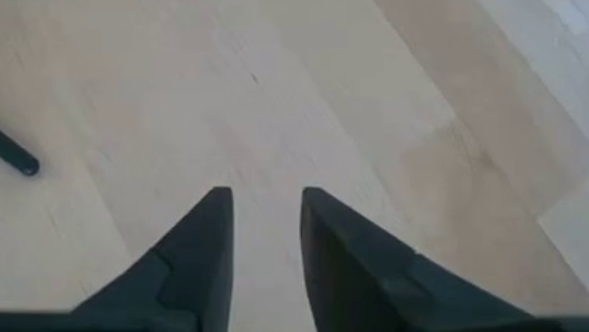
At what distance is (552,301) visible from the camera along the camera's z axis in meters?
0.208

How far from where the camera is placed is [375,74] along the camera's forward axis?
0.221 m

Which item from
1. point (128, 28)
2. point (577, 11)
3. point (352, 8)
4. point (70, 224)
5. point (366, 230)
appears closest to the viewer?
point (366, 230)

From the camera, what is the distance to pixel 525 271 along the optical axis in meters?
0.209

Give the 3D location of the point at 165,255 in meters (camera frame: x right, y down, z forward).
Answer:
(-0.019, 0.013, 0.072)

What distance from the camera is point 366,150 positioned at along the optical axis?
0.207 meters

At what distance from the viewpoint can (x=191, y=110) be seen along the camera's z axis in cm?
19.1

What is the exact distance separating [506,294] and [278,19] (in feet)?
0.459

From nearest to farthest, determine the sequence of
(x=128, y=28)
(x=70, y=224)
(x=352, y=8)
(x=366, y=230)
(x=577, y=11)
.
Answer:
(x=366, y=230), (x=70, y=224), (x=128, y=28), (x=352, y=8), (x=577, y=11)

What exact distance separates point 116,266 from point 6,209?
0.138 ft

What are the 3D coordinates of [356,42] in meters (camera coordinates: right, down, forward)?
(0.026, -0.054, 0.224)

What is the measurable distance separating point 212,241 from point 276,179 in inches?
4.49

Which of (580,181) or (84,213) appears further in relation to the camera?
(580,181)

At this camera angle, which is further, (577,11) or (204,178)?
(577,11)

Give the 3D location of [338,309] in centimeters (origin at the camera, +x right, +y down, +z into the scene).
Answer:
(0.7, 2.5, 9.1)

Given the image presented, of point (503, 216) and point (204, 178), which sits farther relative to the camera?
point (503, 216)

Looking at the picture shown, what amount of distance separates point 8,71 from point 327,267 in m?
0.147

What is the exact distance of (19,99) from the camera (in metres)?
0.172

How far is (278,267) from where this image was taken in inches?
7.12

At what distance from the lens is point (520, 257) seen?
0.211 metres

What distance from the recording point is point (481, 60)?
24.0 centimetres

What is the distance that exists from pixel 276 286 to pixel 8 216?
0.309 feet

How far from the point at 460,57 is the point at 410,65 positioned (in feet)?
0.085
